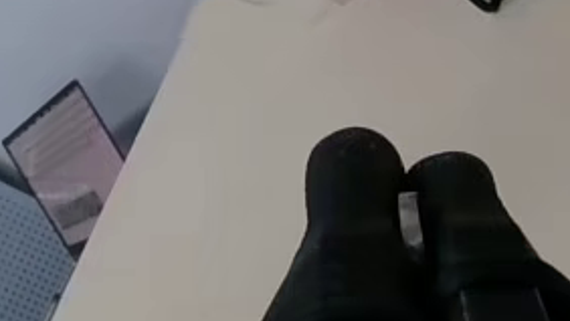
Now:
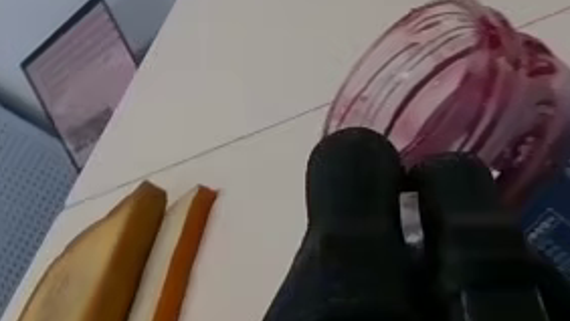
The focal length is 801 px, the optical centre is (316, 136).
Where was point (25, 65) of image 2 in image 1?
[6, 143]
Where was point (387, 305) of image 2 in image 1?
on the gripper
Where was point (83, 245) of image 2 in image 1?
out of view
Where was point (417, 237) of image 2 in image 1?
on the gripper
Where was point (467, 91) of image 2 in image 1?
out of view
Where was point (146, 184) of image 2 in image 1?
out of view
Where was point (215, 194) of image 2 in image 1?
out of view
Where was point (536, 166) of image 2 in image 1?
out of view
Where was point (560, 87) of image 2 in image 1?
out of view
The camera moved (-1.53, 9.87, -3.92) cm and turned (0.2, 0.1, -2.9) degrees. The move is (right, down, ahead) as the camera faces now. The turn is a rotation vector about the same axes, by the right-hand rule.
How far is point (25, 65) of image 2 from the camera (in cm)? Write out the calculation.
In image 1: (6, 143)
Lens distortion: small
Without the rotation = (6, 143) rotated by (-0.2, -0.1, 2.9) degrees = (4, 130)
Shift in y = 130 - 65 = 65 px
Pixels from centre = 130 - 136 = -6 px
Depth = (focal length · move down - pixels from centre · move ahead) / shift = (801 · 9.87 - (-6) · (-3.92)) / 65 = (7905.87 - 23.52) / 65 = 7882.35 / 65 = 121.3 cm
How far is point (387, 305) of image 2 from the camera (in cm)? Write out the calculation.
In image 1: it moves with the camera, so can't triangulate
Depth ≈ 6.7 cm
